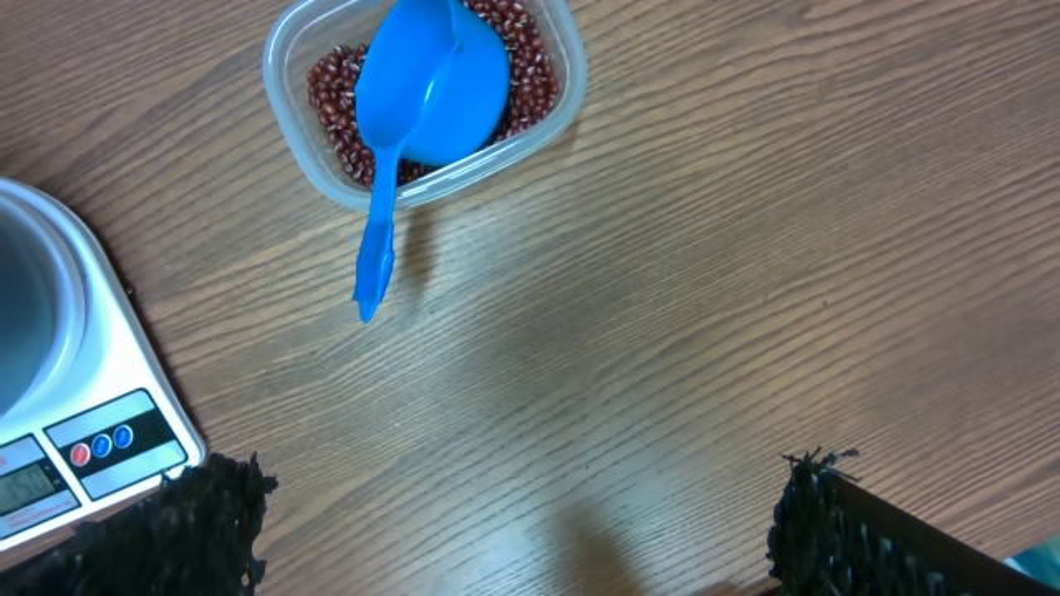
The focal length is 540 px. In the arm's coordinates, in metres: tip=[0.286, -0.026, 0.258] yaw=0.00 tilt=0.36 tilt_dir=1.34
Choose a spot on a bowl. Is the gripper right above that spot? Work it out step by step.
Bowl: pixel (289, 57)
Going straight down, the gripper lands at: (494, 314)
Offset right in the image ~ -0.109 m
Offset up in the image ~ 0.144 m
Image right, in the arm's axes = (cos(yaw), sin(yaw)) = (cos(0.00), sin(0.00)) = (1.000, 0.000)
Image up, in the arm's axes = (-sin(yaw), cos(yaw)) = (0.000, 1.000)
Move = offset right * image right + offset up * image up = -0.109 * (1.000, 0.000) + 0.144 * (0.000, 1.000) = (-0.109, 0.144) m
Goal = tip + move = (0.286, -0.026) + (-0.109, 0.144) = (0.177, 0.118) m
Distance to move = sqrt((-0.109)**2 + 0.144**2) = 0.181 m
Lined up (within 0.02 m)? 0.181 >= 0.02, so no
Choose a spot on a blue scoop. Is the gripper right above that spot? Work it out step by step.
Blue scoop: pixel (433, 83)
Going straight down, the gripper lands at: (494, 314)
Offset right in the image ~ -0.031 m
Offset up in the image ~ 0.122 m
Image right, in the arm's axes = (cos(yaw), sin(yaw)) = (cos(0.00), sin(0.00)) = (1.000, 0.000)
Image up, in the arm's axes = (-sin(yaw), cos(yaw)) = (0.000, 1.000)
Move = offset right * image right + offset up * image up = -0.031 * (1.000, 0.000) + 0.122 * (0.000, 1.000) = (-0.031, 0.122) m
Goal = tip + move = (0.286, -0.026) + (-0.031, 0.122) = (0.255, 0.096) m
Distance to move = sqrt((-0.031)**2 + 0.122**2) = 0.126 m
Lined up (within 0.02 m)? 0.126 >= 0.02, so no
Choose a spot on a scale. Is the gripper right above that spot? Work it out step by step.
Scale: pixel (96, 431)
Going straight down, the gripper lands at: (494, 314)
Offset right in the image ~ -0.247 m
Offset up in the image ~ -0.070 m
Image right, in the arm's axes = (cos(yaw), sin(yaw)) = (cos(0.00), sin(0.00)) = (1.000, 0.000)
Image up, in the arm's axes = (-sin(yaw), cos(yaw)) = (0.000, 1.000)
Move = offset right * image right + offset up * image up = -0.247 * (1.000, 0.000) + (-0.070) * (0.000, 1.000) = (-0.247, -0.070) m
Goal = tip + move = (0.286, -0.026) + (-0.247, -0.070) = (0.039, -0.096) m
Distance to move = sqrt((-0.247)**2 + (-0.070)**2) = 0.257 m
Lined up (within 0.02 m)? 0.257 >= 0.02, so no
